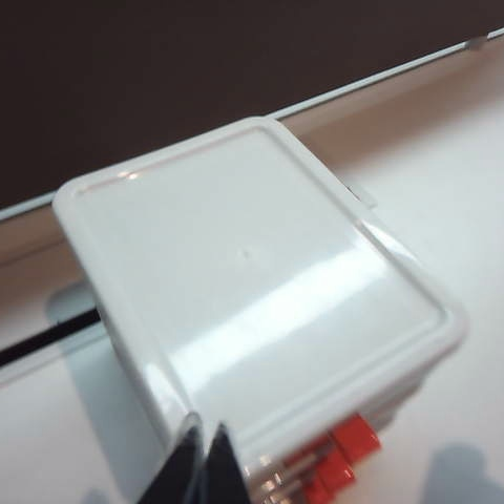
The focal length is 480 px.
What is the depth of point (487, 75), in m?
0.599
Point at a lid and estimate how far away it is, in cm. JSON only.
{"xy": [263, 309], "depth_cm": 19.8}
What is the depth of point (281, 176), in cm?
24.6
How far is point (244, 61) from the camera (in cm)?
41.0
